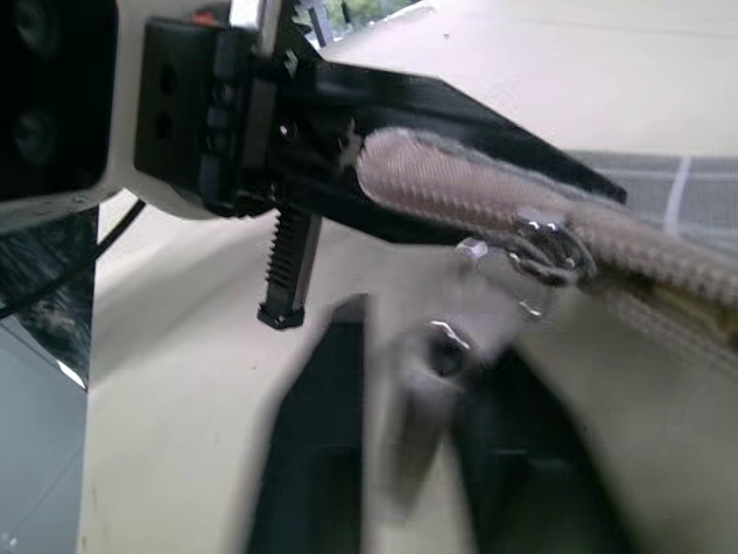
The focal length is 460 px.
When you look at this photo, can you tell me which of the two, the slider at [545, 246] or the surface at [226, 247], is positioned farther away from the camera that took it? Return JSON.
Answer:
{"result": "surface at [226, 247]"}
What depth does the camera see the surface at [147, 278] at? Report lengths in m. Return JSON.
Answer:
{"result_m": 0.255}
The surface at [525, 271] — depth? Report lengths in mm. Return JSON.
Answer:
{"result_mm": 68}
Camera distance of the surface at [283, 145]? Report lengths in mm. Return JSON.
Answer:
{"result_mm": 99}
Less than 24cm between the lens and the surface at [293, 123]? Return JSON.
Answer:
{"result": true}
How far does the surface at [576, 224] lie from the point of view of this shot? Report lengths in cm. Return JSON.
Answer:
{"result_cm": 6.2}
